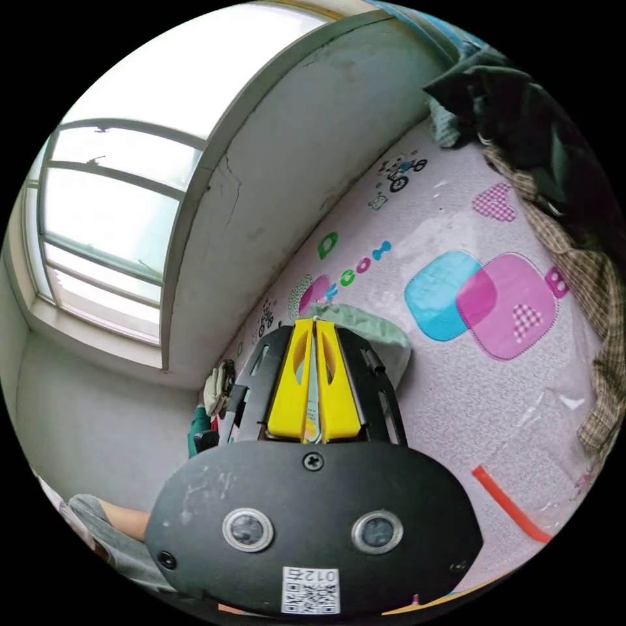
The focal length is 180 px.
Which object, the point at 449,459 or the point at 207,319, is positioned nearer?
the point at 449,459

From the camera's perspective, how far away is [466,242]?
0.239 meters

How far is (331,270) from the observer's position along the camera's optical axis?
0.530 m

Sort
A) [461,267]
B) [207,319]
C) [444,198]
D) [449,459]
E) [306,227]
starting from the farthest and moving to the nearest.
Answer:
[207,319] > [306,227] > [444,198] > [461,267] > [449,459]

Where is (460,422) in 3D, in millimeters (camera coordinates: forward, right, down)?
(184, 206, 144)

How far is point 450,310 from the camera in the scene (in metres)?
0.245

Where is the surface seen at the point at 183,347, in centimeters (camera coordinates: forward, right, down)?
(121.8, -102.1, 21.6)

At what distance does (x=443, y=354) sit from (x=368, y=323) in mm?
163

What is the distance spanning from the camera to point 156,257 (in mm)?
857

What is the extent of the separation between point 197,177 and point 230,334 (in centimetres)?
98.6

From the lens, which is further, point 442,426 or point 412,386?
point 412,386

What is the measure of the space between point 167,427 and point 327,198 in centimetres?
274.8

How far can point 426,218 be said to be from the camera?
0.314 m

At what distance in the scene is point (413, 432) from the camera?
0.233 m

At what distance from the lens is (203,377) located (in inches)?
68.06

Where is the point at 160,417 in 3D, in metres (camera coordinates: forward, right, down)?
(1.590, -1.884, 1.197)

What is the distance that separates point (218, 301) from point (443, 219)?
1.021 metres

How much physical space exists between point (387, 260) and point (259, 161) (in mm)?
524

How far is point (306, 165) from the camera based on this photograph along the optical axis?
0.498 metres

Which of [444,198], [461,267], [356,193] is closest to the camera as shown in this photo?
[461,267]

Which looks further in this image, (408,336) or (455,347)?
(408,336)

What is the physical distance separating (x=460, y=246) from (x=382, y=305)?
0.191 metres

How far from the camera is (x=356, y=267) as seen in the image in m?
0.450
